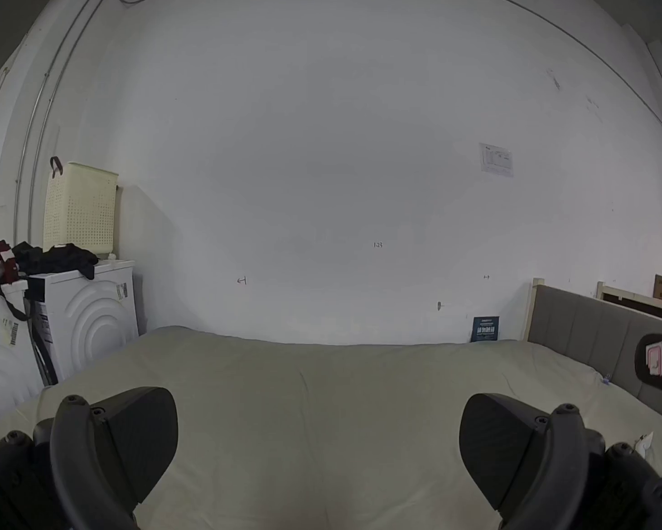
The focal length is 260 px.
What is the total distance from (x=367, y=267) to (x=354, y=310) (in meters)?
0.211

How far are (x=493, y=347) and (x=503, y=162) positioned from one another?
0.976 meters

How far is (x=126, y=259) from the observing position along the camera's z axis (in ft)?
3.838

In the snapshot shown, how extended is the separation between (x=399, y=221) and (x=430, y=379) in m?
0.707

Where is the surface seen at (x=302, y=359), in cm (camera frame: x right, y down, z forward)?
(-10.7, 36.5, 94.7)

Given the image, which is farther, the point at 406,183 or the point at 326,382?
the point at 406,183

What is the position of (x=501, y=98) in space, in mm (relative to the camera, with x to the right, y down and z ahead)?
(1024, -998, 1106)

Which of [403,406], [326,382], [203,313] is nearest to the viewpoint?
[403,406]

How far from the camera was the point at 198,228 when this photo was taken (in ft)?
3.819

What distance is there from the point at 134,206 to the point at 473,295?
190.9 centimetres

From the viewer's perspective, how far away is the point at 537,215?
116.6 centimetres

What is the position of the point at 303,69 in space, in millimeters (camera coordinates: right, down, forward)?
(-133, -1030, 1095)

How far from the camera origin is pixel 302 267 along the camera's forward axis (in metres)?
1.180

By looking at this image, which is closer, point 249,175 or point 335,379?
point 335,379

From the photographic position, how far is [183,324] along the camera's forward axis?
47.18 inches

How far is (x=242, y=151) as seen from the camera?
44.67 inches

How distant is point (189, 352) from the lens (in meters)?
0.881

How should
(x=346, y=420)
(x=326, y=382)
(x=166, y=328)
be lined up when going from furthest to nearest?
1. (x=166, y=328)
2. (x=326, y=382)
3. (x=346, y=420)

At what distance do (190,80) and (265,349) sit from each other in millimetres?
1522

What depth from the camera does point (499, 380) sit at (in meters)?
0.747

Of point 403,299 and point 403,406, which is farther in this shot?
point 403,299

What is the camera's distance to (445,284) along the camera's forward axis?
119.3cm

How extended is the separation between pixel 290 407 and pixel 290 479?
253 mm
